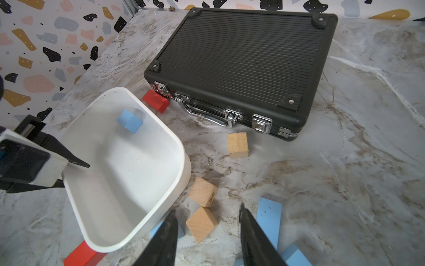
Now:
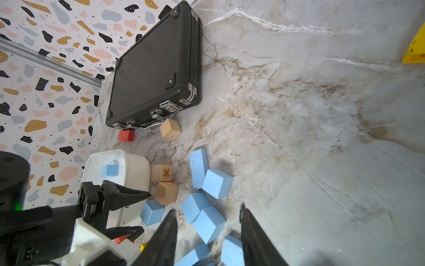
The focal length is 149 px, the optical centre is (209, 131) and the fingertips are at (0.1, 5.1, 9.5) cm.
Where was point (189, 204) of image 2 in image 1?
out of view
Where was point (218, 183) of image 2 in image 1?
out of view
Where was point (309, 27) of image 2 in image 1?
out of view
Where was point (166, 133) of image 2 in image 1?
[237, 151]
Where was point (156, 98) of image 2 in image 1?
[253, 104]
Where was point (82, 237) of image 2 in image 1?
out of view
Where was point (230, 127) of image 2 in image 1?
[328, 201]
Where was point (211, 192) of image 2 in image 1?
out of view
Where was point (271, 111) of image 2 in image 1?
[397, 224]
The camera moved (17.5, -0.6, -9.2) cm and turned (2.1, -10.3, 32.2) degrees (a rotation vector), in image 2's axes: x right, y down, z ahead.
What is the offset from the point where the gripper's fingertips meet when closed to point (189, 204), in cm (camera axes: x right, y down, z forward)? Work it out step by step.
Same point in image 1: out of view, so can't triangulate
Depth by eye ≈ 23.4 cm
Right of the camera ≈ -3.1 cm
Down from the camera ≈ 10.5 cm
From the fingertips = (right, down, depth) - fingertips = (-3.1, 10.5, 23.4) - (0.1, 5.1, 9.5) = (-3.2, 5.4, 13.9) cm
Would the fingertips close on that exact spot? no
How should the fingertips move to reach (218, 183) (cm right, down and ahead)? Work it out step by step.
Same point in image 1: out of view, so can't triangulate
Depth by eye ≈ 21.2 cm
Right of the camera ≈ 1.3 cm
Down from the camera ≈ 6.9 cm
From the fingertips = (right, down, depth) - fingertips = (1.3, 6.9, 21.2) - (0.1, 5.1, 9.5) = (1.2, 1.8, 11.7) cm
Would the fingertips close on that exact spot? no
